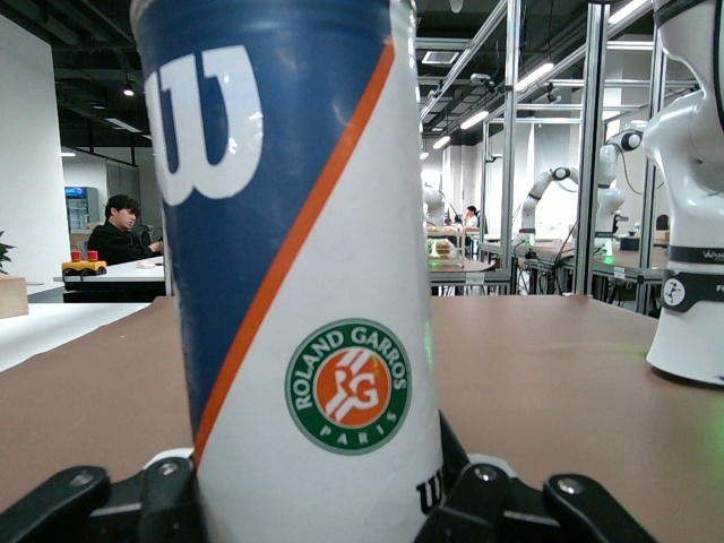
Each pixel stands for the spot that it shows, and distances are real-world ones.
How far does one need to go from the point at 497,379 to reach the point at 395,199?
22.04 inches

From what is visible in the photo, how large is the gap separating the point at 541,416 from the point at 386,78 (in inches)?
19.02

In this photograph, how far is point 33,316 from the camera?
1043 mm

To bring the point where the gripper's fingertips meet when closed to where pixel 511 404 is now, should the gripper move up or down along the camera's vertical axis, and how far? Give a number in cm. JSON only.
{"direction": "down", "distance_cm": 9.2}

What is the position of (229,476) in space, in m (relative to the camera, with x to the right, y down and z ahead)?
(-0.032, 0.046, 0.101)

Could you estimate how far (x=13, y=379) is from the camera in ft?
1.99

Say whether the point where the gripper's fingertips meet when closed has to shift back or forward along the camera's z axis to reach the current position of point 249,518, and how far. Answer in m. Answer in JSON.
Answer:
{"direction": "back", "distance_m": 0.064}

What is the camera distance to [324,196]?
0.09 m

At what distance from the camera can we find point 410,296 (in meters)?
0.10

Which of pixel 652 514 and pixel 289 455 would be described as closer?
pixel 289 455

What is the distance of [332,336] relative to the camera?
0.10 metres

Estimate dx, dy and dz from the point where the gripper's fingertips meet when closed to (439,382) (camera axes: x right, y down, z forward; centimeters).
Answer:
(11.1, 8.2, 43.0)

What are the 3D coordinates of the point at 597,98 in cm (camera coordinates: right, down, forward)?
(64.5, -49.3, 120.8)

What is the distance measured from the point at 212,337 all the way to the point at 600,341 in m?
0.83

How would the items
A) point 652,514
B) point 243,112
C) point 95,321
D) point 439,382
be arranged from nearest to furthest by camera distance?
point 243,112, point 652,514, point 439,382, point 95,321

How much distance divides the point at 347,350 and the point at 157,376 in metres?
0.61

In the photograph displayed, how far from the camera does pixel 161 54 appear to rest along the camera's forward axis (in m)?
0.09

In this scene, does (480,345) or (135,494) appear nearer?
(135,494)

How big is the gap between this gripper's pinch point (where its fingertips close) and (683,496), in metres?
0.34

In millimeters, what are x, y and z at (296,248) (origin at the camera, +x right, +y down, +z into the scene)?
(-14, -6, 93)

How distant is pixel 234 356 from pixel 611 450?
1.456ft

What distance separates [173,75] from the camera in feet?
0.30

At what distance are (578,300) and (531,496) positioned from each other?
3.892 ft

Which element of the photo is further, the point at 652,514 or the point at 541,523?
the point at 652,514

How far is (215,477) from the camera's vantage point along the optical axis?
0.337 feet

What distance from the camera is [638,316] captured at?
0.98 meters

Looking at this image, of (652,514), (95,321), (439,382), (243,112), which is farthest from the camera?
(95,321)
